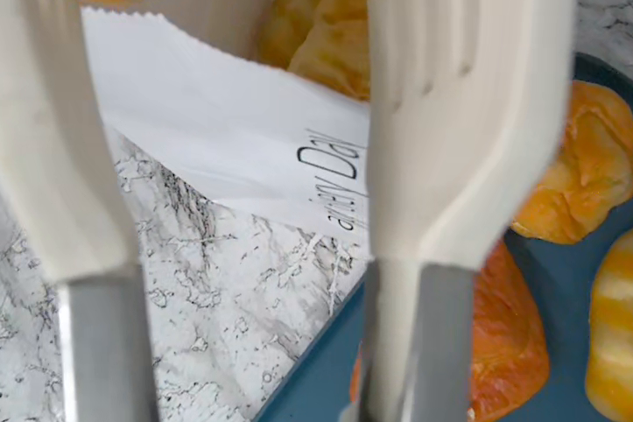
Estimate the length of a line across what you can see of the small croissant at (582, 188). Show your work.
Actual size: about 8.0 cm
Edge pixels: (558, 243), (621, 100)
Size in pixels = sqrt((621 - 558)^2 + (243 - 100)^2) = 156 px
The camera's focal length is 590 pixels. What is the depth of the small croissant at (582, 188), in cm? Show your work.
Depth = focal length * actual size / size in pixels = 590 * 8.0 / 156 = 30.3 cm
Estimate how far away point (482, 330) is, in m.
0.302
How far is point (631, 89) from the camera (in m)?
0.353
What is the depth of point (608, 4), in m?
0.379
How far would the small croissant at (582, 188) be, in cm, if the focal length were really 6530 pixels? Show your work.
Depth = focal length * actual size / size in pixels = 6530 * 8.0 / 156 = 334.9 cm
